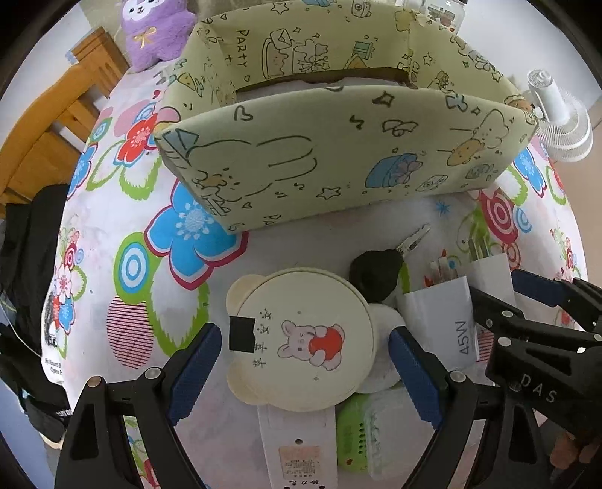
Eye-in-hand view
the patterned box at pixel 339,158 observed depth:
87 mm
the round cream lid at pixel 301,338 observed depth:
108 mm
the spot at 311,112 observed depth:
61 mm
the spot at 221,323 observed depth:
140 mm
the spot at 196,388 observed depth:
79 mm
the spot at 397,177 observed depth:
109 mm
